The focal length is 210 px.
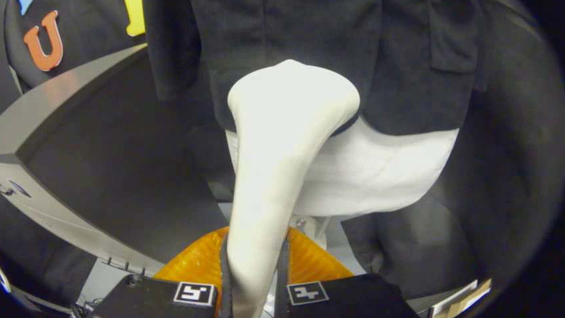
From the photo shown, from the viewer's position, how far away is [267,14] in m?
0.158

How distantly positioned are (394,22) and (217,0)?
188mm

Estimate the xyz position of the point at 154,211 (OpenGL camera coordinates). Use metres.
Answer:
(-0.206, -0.104, -0.298)

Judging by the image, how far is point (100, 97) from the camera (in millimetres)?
172

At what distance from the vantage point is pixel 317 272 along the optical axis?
0.091m

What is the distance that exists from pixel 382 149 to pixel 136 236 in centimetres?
36.0

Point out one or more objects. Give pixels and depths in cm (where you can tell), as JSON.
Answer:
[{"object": "grey table", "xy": [44, 99]}, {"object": "black buttoned jacket", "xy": [318, 12], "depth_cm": 15.3}, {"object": "white garment steamer", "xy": [278, 152]}, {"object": "white mannequin torso", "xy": [383, 171], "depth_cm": 25.2}]

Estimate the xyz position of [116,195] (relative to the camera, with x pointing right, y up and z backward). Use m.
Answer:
(-0.206, -0.059, -0.207)

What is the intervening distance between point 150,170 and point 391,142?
351 millimetres

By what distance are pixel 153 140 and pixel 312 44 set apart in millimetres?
290

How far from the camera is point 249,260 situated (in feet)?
0.343

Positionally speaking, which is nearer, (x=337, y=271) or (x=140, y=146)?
(x=337, y=271)

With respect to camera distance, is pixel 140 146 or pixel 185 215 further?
pixel 185 215

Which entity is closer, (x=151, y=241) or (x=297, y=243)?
(x=297, y=243)

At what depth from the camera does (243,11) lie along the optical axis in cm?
15.5

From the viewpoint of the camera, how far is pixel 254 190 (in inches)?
4.63

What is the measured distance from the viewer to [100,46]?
1.377ft

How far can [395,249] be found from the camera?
725mm
